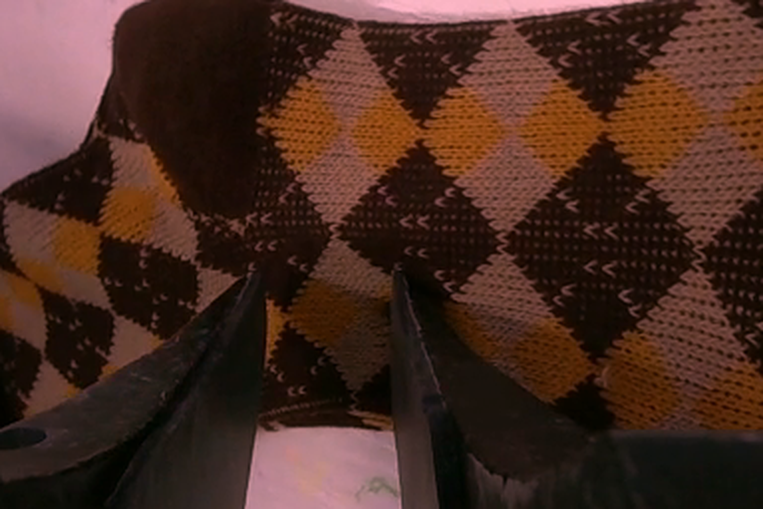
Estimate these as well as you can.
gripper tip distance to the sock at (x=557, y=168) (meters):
0.05
